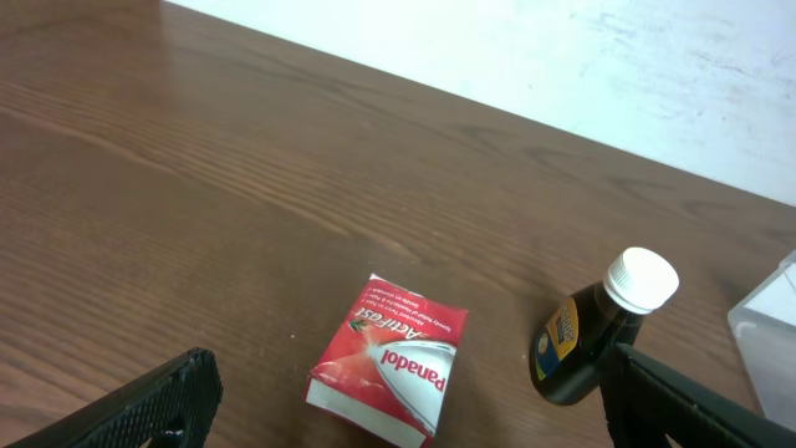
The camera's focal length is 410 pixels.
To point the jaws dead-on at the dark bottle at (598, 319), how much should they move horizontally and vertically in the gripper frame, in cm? 10.9 centimetres right / 7.2 centimetres down
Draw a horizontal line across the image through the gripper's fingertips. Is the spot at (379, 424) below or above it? below
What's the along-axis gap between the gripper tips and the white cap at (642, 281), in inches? 3.9 inches
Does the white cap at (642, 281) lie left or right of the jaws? right
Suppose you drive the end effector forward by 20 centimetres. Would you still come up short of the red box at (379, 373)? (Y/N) N
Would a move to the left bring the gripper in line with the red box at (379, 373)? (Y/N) Y
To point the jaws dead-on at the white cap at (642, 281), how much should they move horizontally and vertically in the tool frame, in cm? 12.2 centimetres right / 4.3 centimetres down
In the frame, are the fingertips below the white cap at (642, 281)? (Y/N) Y
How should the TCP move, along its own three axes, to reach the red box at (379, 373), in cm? 1.1 centimetres left / 9.6 centimetres down / 8.9 centimetres forward
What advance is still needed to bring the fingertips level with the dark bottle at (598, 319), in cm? 10.5 centimetres
